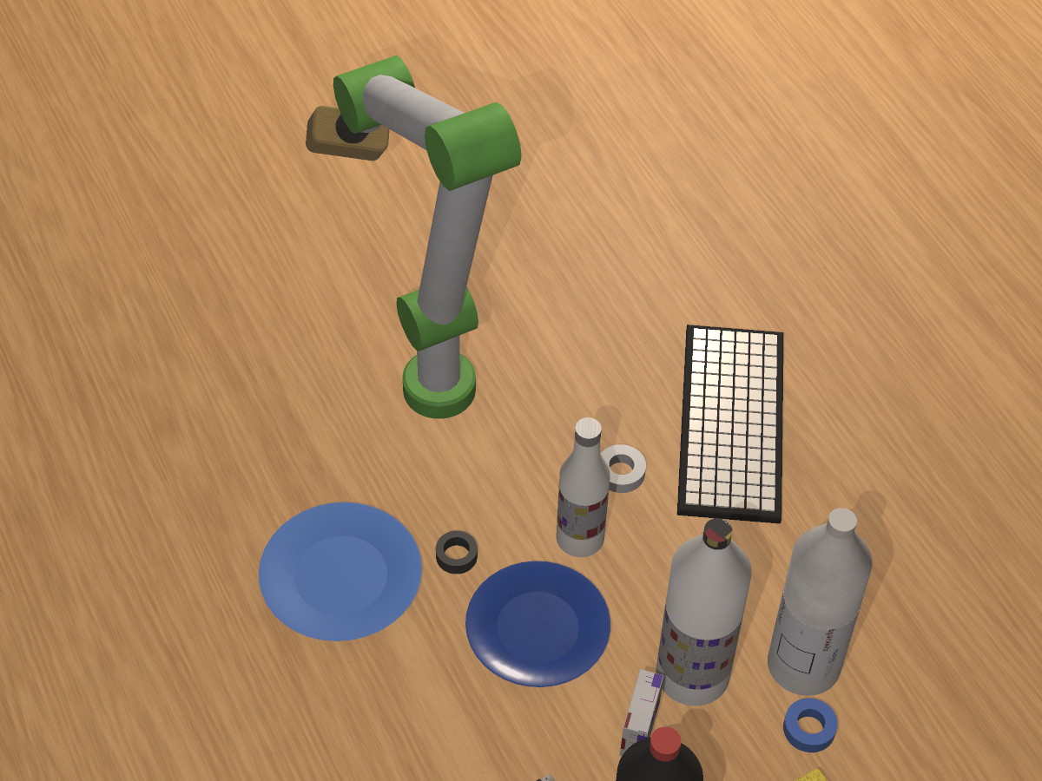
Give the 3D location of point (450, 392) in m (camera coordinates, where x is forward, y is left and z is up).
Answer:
(2.522, 0.091, -0.003)

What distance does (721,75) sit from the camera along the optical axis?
115.44 inches

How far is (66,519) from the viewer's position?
95.95 inches

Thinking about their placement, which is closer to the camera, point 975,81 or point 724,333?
point 724,333

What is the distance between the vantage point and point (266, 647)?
233.2cm

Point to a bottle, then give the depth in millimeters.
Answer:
(820,606), 2145 millimeters

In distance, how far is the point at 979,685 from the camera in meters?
2.32

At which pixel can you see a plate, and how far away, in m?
(339, 571), 2.393 m

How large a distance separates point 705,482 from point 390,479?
399 millimetres

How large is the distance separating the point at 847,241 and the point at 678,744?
40.63 inches

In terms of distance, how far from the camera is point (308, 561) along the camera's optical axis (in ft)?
7.88

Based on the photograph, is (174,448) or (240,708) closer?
(240,708)

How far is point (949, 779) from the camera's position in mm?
2243

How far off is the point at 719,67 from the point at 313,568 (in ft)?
3.45

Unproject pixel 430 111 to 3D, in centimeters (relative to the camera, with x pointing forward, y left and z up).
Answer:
(213.6, 9.9, 30.5)

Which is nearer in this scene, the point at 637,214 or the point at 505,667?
the point at 505,667

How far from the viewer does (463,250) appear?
223.1cm

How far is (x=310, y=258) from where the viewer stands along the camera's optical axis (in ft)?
8.87

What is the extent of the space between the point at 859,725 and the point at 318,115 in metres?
1.01
